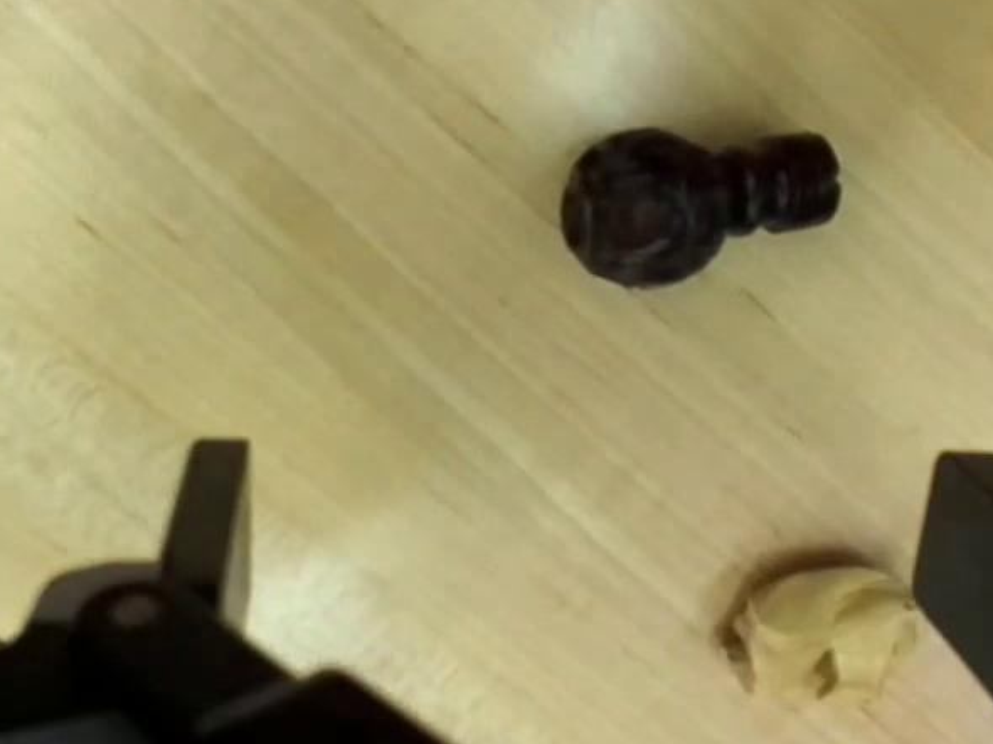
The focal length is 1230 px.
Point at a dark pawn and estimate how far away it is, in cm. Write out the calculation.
Position in the image: (658, 192)
Endpoints: (562, 208), (837, 208)
Size in pixels = 837 − 562 = 275 px
Physical size ≈ 4.6 cm
Distance = focal length × physical size ÷ size in pixels = 1230 × 4.6 ÷ 275 = 20.6 cm
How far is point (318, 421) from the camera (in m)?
0.225
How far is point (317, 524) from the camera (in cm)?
22.9
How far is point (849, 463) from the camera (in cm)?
22.9
